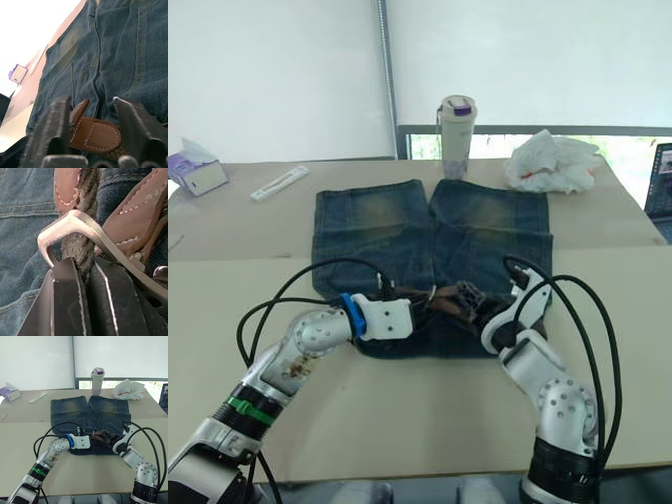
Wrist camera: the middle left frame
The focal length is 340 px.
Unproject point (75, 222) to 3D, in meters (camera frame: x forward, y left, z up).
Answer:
(0.092, 0.002, 0.008)

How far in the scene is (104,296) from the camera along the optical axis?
7.3 cm

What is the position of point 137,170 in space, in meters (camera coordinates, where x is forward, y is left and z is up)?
(0.166, -0.026, 0.040)

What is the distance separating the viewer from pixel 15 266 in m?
0.222

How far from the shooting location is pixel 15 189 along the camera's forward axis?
270mm

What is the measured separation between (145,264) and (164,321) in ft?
0.128

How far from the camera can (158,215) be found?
0.373ft

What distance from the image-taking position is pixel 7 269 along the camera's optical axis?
8.94 inches

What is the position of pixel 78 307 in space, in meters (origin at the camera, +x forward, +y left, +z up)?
(0.068, 0.001, -0.011)

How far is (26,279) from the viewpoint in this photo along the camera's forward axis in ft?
0.678

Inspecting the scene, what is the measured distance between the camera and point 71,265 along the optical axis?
0.085m

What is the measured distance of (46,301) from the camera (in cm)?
7.0

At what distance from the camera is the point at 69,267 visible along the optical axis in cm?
8.3
